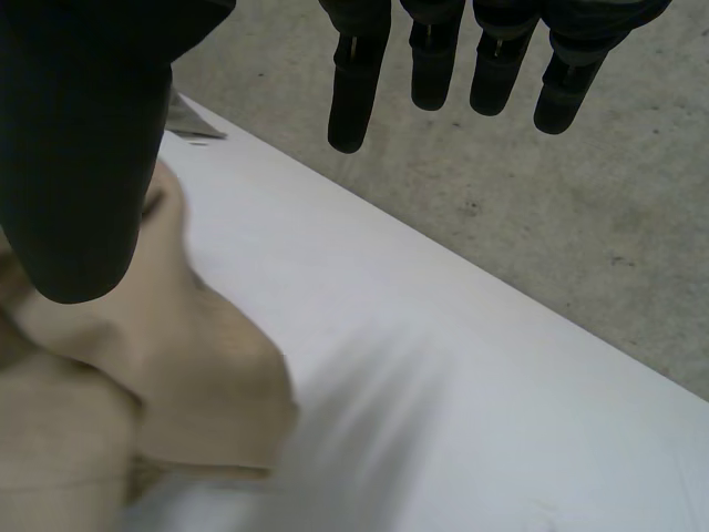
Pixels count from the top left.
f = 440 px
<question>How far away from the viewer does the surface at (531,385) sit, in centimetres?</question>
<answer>Maybe 43.6 cm.</answer>
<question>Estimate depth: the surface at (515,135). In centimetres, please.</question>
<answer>It's 58.7 cm away.</answer>
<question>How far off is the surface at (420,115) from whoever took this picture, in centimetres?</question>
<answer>I'd say 63.6 cm.</answer>
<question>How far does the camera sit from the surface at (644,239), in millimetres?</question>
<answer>The camera is 554 mm from the surface at (644,239).</answer>
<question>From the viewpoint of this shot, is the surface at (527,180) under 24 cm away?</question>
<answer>nope</answer>
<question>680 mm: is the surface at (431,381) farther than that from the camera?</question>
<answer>nope</answer>
